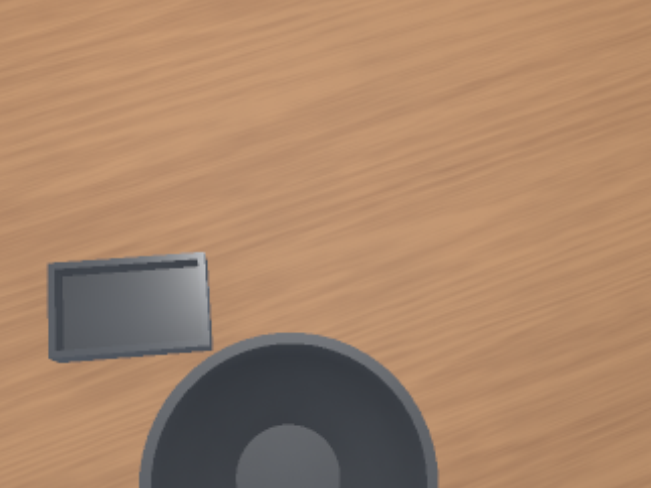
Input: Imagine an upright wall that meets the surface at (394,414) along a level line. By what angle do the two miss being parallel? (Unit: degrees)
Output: 19
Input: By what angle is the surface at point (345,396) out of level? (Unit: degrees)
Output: 60
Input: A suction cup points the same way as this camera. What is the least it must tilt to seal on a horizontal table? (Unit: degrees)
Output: 16
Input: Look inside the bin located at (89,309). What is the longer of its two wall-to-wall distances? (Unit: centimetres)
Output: 7
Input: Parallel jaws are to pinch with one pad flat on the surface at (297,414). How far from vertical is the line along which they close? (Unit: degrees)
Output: 52
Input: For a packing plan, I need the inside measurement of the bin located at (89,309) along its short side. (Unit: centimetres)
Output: 4
